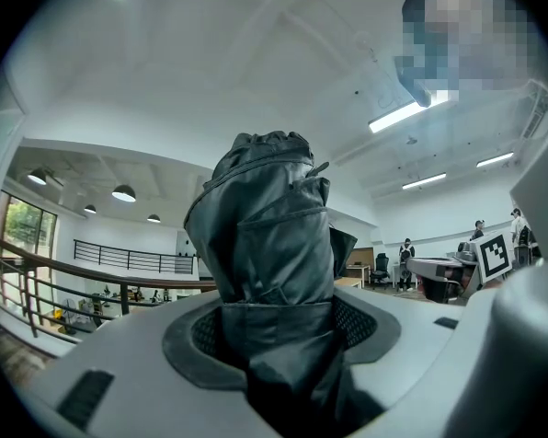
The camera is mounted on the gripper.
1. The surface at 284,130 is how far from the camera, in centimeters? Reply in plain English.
The surface at 284,130 lies at roughly 230.9 cm from the camera.
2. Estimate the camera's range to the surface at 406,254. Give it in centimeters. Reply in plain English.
The distance from the camera to the surface at 406,254 is 301.0 cm.
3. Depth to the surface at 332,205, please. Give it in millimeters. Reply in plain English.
From the viewpoint of this photo, the surface at 332,205 is 2718 mm away.
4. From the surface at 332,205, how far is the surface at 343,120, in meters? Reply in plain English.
From the surface at 332,205 to the surface at 343,120 it is 1.741 m.
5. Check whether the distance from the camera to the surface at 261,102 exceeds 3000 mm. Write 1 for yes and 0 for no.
0
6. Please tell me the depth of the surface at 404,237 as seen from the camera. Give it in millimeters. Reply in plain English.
The range from the camera to the surface at 404,237 is 3793 mm.
